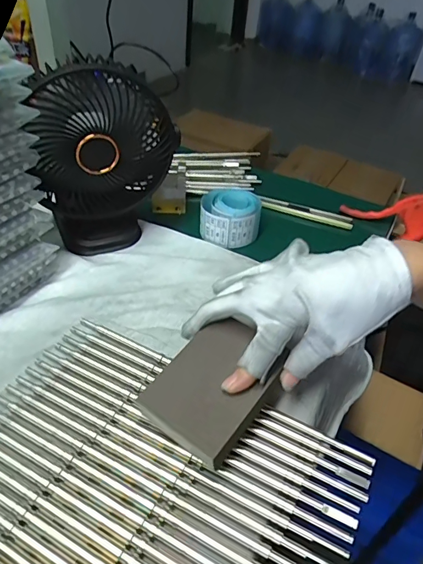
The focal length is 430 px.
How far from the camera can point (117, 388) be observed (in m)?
0.337

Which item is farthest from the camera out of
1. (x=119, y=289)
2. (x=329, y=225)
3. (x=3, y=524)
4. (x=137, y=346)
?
(x=329, y=225)

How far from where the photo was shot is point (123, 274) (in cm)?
43.9

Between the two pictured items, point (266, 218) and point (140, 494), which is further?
point (266, 218)

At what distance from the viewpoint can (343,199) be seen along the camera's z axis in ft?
1.802

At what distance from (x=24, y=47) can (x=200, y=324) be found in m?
0.541

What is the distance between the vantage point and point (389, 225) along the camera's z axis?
523 millimetres

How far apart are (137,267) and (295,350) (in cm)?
20.7

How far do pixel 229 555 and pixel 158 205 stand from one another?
388 millimetres

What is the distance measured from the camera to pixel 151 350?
0.367 metres

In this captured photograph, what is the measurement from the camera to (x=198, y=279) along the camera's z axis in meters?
0.439

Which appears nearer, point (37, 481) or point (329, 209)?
point (37, 481)

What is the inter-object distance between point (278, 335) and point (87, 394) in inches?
6.14

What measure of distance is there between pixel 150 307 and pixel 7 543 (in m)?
0.210

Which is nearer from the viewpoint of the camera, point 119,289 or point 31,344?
point 31,344

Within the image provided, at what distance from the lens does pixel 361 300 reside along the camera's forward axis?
0.280 m

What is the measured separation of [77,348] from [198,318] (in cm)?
11.5

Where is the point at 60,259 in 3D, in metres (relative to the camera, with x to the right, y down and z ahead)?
(-0.158, -0.024, 0.449)

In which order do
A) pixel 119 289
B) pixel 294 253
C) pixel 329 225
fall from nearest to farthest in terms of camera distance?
pixel 294 253 < pixel 119 289 < pixel 329 225

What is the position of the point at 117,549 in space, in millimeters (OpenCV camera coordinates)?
(-55, 157, 251)

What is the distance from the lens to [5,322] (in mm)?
386

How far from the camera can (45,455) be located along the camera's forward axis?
29.4cm

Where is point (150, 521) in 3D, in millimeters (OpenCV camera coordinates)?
(-37, 147, 264)
